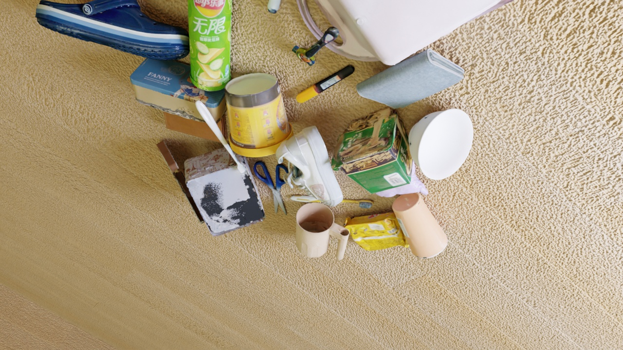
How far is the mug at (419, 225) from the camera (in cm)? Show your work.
Edges: (406, 194), (434, 256)
Real size across the line of sight ~ 13.7 cm
Size in the image = sqrt((434 - 406)**2 + (256 - 194)**2) = 68 px
Focal length ~ 450 px
Distance = focal length * real size / size in the image = 450 * 13.7 / 68 = 90.7 cm
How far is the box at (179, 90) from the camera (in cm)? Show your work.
Edges: (130, 75), (225, 103)
Real size across the line of sight ~ 18.3 cm
Size in the image = sqrt((225 - 130)**2 + (103 - 75)**2) = 99 px
Distance = focal length * real size / size in the image = 450 * 18.3 / 99 = 83.2 cm
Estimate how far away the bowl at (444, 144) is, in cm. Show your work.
Edges: (440, 110), (440, 179)
Real size across the line of sight ~ 11.3 cm
Size in the image = 179 - 110 = 69 px
Distance = focal length * real size / size in the image = 450 * 11.3 / 69 = 73.7 cm
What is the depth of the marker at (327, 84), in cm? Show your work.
Edges: (296, 100), (354, 66)
Real size across the line of sight ~ 11.4 cm
Size in the image = sqrt((354 - 296)**2 + (100 - 66)**2) = 67 px
Distance = focal length * real size / size in the image = 450 * 11.4 / 67 = 76.6 cm
